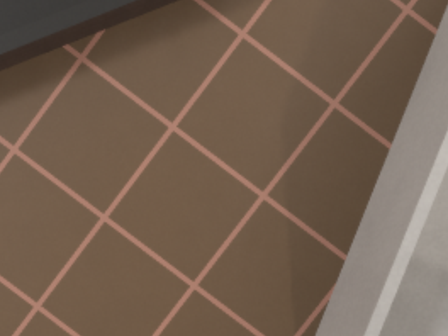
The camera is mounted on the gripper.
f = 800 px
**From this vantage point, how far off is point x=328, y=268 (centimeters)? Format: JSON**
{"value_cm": 15.7}

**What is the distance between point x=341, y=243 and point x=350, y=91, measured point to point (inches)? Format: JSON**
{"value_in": 1.1}

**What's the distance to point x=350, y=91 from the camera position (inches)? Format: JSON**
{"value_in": 6.2}

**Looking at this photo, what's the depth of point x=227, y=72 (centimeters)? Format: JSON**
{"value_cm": 15.6}

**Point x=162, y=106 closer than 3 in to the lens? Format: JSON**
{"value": false}

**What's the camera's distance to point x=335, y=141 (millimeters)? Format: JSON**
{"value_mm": 158}

